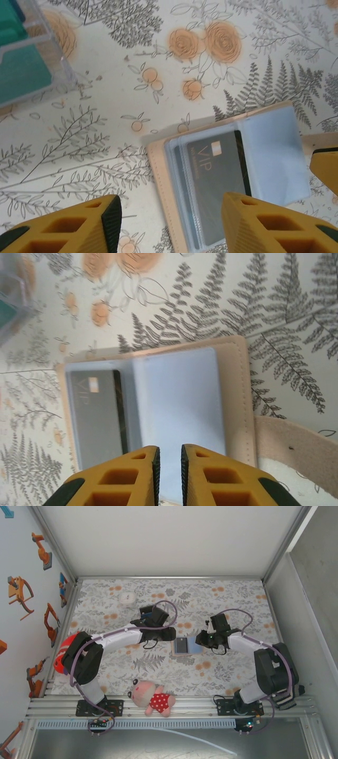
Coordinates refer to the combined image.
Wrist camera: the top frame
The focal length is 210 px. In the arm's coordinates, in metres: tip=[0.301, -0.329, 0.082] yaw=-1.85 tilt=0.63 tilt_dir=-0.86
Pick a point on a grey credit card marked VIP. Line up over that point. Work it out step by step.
Grey credit card marked VIP: at (216, 179)
Going straight down, the gripper lands at: (136, 178)
Error right in the picture ≈ 0.063 m
Error up in the picture ≈ -0.004 m
Picture right, in the arm's axes = (cos(yaw), sin(yaw)) = (cos(-1.85), sin(-1.85)) = (-0.276, -0.961)
Picture up, in the arm's axes = (-sin(yaw), cos(yaw)) = (0.961, -0.276)
Move = error right × picture right + error up × picture up = 0.063 × (-0.276, -0.961) + (-0.004) × (0.961, -0.276) = (-0.021, -0.059) m
New position = tip + move = (0.301, -0.329) + (-0.021, -0.059) = (0.280, -0.388) m
Length of the move = √((-0.021)² + (-0.059)²) = 0.063 m
Lined up to begin with (within 0.02 m)? 0.063 ≥ 0.02, so no
